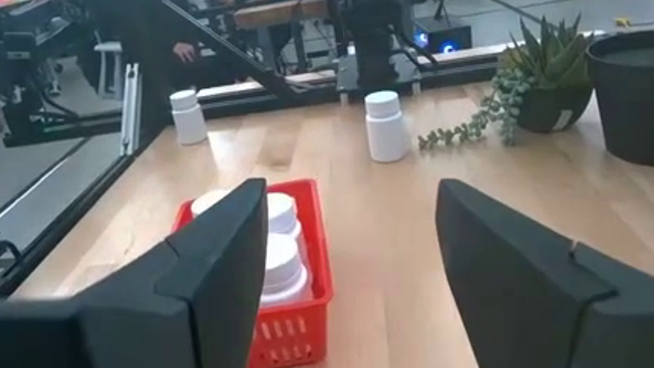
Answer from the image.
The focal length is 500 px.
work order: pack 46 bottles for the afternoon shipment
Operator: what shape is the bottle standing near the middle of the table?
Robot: it's roughly a cylinder with a narrower neck and a round cap.
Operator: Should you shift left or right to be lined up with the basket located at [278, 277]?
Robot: left
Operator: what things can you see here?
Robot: there are white bottles, a red basket, potted greenery, a dark pot, a wooden table and dark gripper fingers.
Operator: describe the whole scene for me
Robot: a dark gripper reaches over a light wooden tabletop, with a red basket holding white bottles near its left finger. two more white bottles stand farther back, and there's a plant and a dark pot on the right. behind the table is a workspace with black frames and equipment.
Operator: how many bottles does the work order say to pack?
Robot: it says to pack 46 bottles.
